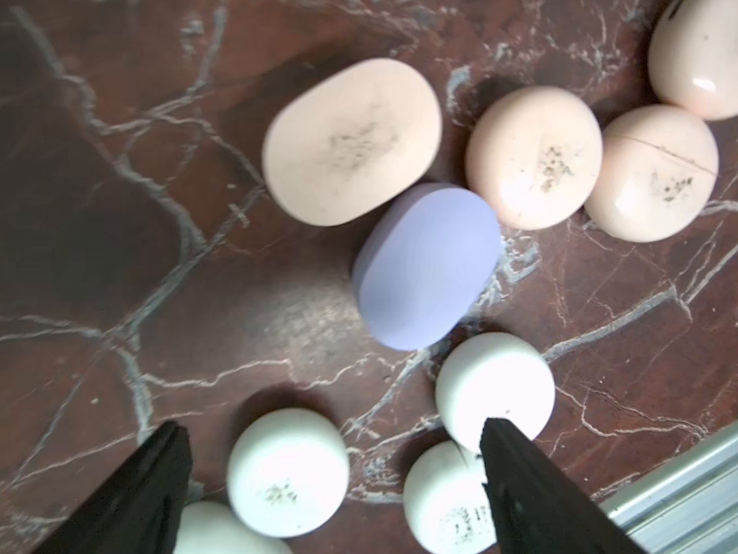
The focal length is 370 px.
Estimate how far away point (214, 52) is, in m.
0.130
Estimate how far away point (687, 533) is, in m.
0.207
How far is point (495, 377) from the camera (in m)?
0.149
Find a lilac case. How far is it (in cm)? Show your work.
Location: (430, 254)
Edge pixels: (374, 336), (474, 193)
Size in pixels = sqrt((474 - 374)^2 + (336 - 193)^2) = 174 px
True size: about 5.8 cm
Depth = focal length * true size / size in pixels = 370 * 5.8 / 174 = 12.3 cm
